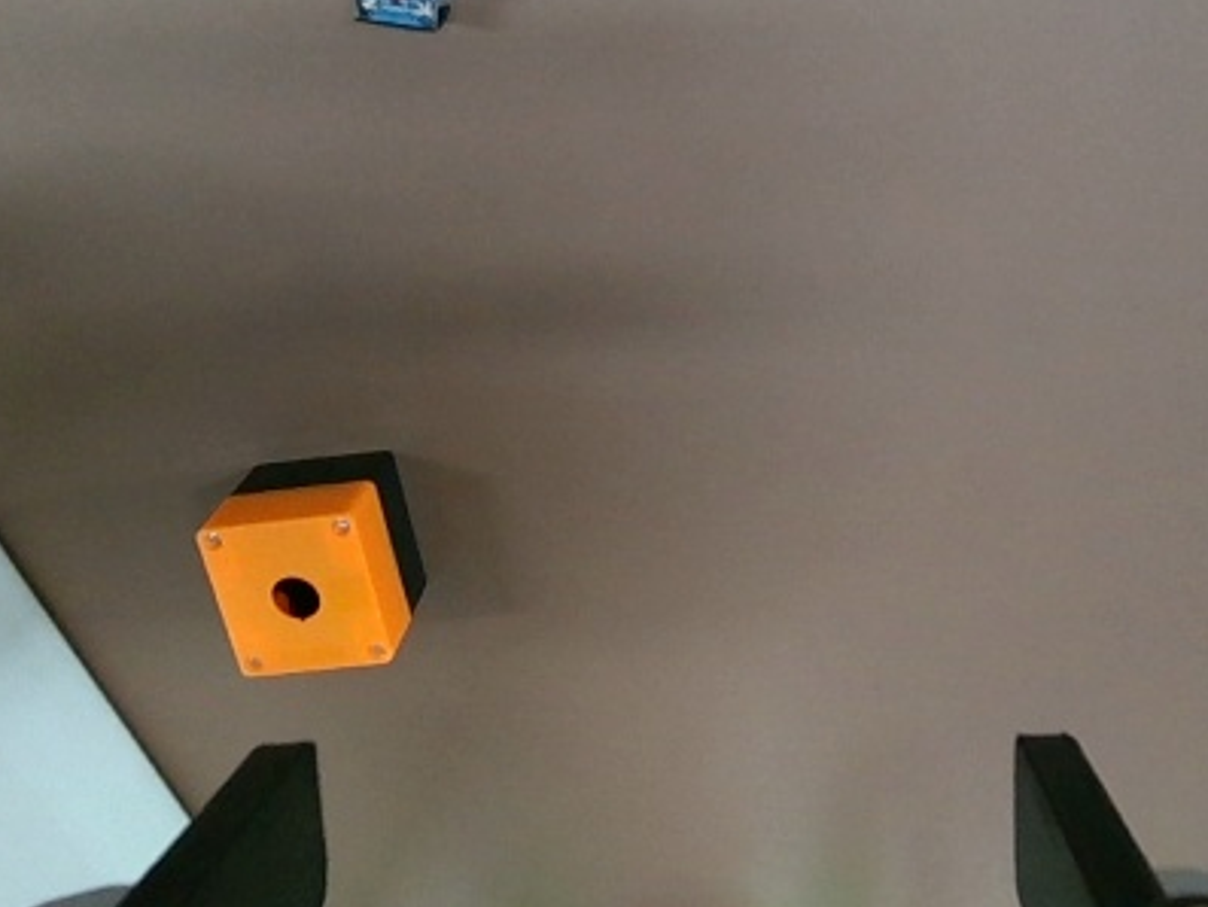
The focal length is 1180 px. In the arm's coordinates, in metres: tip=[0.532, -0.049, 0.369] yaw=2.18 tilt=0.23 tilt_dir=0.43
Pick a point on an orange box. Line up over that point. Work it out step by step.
Orange box: at (308, 576)
Where the gripper would land: (747, 180)
Gap right in the picture ≈ -0.195 m
Gap up in the picture ≈ -0.163 m
Picture right, in the arm's axes = (cos(yaw), sin(yaw)) = (cos(2.18), sin(2.18)) = (-0.572, 0.820)
Picture up, in the arm's axes = (-sin(yaw), cos(yaw)) = (-0.820, -0.572)
Move = gap right * picture right + gap up * picture up = -0.195 * (-0.572, 0.820) + (-0.163) * (-0.820, -0.572) = (0.245, -0.067) m
New position = tip + move = (0.532, -0.049) + (0.245, -0.067) = (0.777, -0.116) m
Distance to move = sqrt(0.245^2 + (-0.067)^2) = 0.254 m
Lined up already (within 0.02 m)? 0.254 >= 0.02, so no
